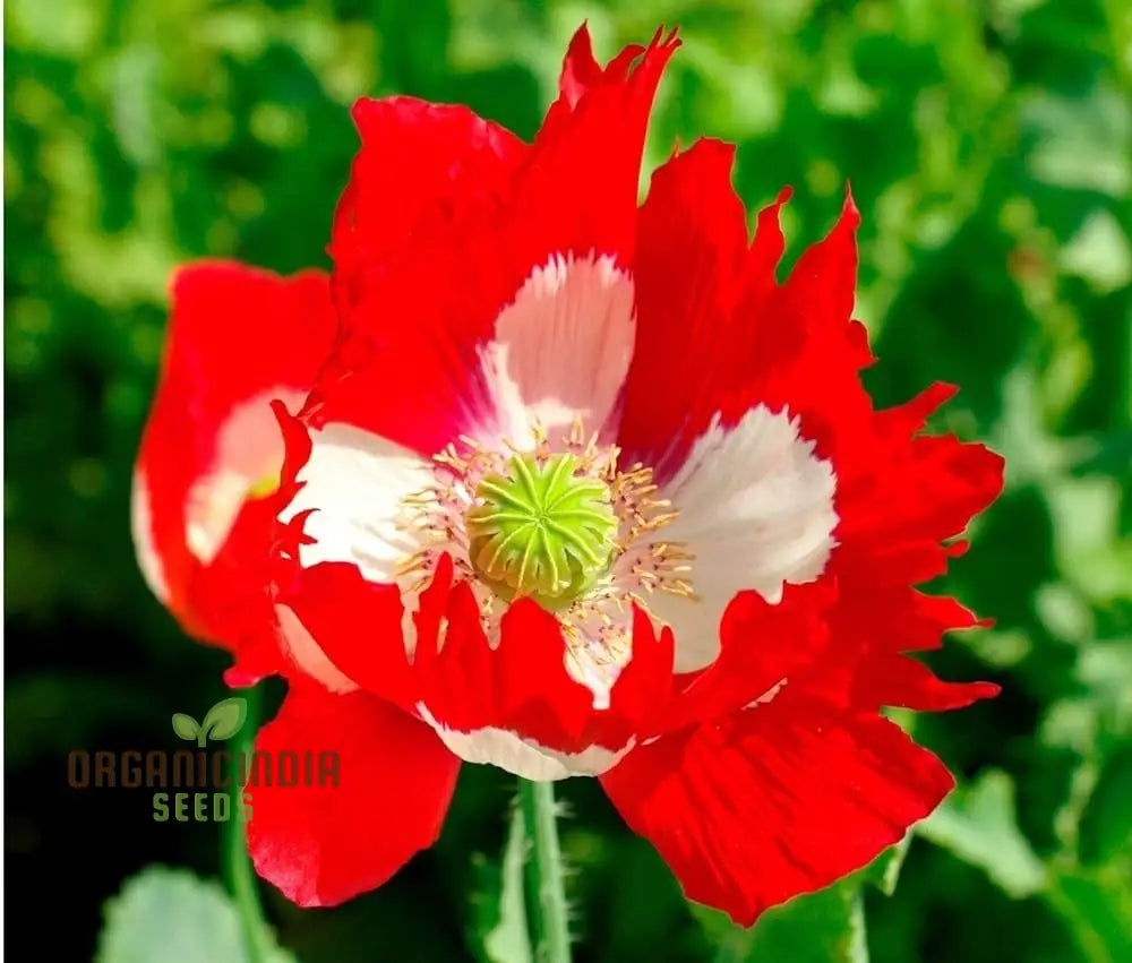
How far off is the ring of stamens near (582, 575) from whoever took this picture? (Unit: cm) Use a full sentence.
From the viewpoint of this photo, the ring of stamens near (582, 575) is 28.4 cm away.
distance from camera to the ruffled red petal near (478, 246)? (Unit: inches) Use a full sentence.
The ruffled red petal near (478, 246) lies at roughly 10.9 in from the camera.
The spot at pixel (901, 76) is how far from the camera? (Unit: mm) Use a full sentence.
Relative to the camera, the spot at pixel (901, 76) sits at a depth of 408 mm.
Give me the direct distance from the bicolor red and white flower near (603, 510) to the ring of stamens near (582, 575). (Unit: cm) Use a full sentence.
The distance from the bicolor red and white flower near (603, 510) to the ring of stamens near (582, 575) is 0.9 cm.
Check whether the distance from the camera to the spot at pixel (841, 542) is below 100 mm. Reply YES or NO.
NO
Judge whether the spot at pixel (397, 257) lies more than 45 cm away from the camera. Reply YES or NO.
NO
